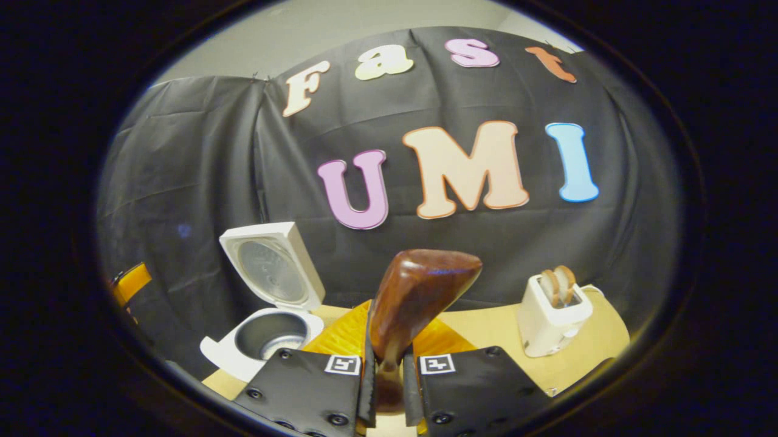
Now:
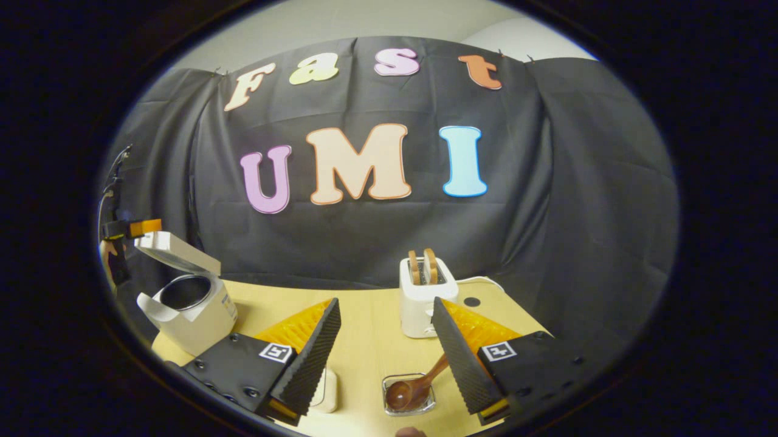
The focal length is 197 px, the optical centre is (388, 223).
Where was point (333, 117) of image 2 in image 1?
[429, 114]
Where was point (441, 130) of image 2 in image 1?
[547, 127]
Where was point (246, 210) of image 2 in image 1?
[332, 226]
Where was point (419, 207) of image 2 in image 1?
[536, 216]
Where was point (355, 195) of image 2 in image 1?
[469, 206]
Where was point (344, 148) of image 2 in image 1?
[452, 150]
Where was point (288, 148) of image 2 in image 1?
[380, 153]
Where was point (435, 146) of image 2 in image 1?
[545, 146]
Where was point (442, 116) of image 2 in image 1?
[543, 111]
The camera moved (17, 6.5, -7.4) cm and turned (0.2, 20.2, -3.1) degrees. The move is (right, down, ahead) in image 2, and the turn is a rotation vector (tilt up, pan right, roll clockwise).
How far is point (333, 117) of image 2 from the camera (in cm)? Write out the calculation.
Match in image 1: (429, 114)
Lens distortion: too large to triangulate
Depth by eye ≈ 62.1 cm
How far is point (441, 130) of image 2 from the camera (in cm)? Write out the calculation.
Match in image 1: (547, 127)
Lens distortion: too large to triangulate
Depth by eye ≈ 65.8 cm
